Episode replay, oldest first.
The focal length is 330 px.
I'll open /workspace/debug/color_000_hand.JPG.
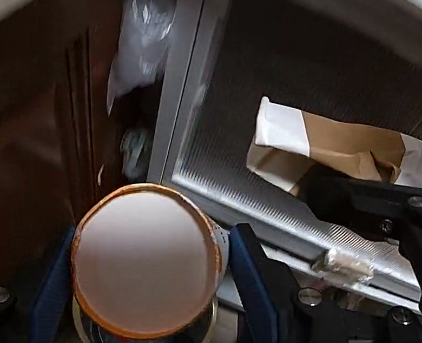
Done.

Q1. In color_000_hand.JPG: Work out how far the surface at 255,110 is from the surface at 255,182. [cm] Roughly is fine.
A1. Close to 10 cm.

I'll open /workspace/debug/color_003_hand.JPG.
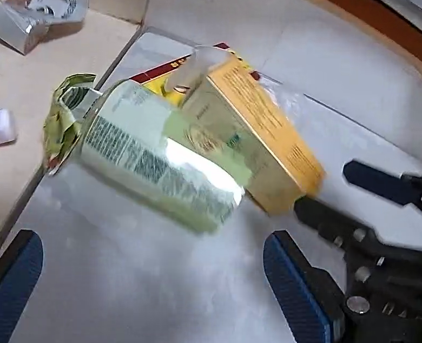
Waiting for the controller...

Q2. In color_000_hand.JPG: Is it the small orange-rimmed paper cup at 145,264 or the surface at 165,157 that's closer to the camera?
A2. It looks like the small orange-rimmed paper cup at 145,264 is nearer.

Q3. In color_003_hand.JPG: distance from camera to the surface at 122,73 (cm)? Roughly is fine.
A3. Roughly 30 cm.

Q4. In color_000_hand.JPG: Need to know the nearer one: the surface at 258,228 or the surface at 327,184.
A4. The surface at 327,184.

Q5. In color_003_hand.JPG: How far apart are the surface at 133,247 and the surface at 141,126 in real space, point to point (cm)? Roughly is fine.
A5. About 8 cm, straight-line.

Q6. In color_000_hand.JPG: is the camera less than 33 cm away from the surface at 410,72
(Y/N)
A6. Y

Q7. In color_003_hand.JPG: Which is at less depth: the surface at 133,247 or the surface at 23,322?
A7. The surface at 23,322 is the nearer one.

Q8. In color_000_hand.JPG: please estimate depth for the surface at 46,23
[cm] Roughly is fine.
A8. Somewhere near 16 cm.

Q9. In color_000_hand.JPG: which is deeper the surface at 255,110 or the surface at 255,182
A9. It's the surface at 255,182.

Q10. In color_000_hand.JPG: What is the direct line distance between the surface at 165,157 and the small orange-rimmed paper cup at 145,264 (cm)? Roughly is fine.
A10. It's about 29 cm.

